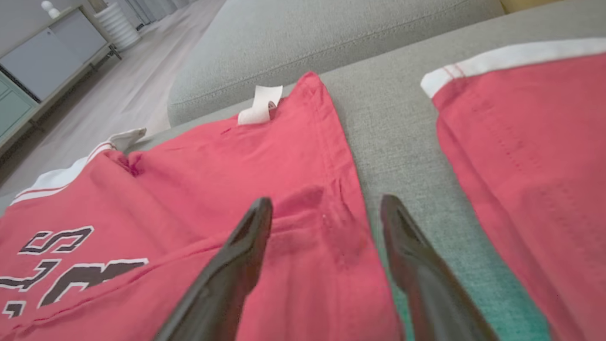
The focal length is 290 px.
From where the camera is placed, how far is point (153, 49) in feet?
8.038

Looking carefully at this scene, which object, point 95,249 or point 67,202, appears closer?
point 95,249

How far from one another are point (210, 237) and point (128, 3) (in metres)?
4.221

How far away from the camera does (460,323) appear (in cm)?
5.7

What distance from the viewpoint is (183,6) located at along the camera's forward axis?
3382mm

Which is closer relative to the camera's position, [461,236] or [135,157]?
[461,236]

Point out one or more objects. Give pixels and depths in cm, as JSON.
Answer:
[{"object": "grey-green sideboard", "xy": [22, 73], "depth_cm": 189.6}]

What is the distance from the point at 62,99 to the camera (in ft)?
7.979

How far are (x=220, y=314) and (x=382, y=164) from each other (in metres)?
0.116

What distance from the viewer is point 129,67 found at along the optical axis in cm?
236.5

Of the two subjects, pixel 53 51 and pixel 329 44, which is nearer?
pixel 329 44

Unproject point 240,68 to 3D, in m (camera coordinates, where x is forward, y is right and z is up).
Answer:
(0.447, -0.093, 0.153)

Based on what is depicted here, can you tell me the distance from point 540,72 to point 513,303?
91 mm

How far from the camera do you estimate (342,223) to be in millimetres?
132

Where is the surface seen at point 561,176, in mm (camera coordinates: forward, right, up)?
(81, 79, -2)

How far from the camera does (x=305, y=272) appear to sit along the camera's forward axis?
12.1cm

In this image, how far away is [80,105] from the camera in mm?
2154

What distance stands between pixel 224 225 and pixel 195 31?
254.5 centimetres
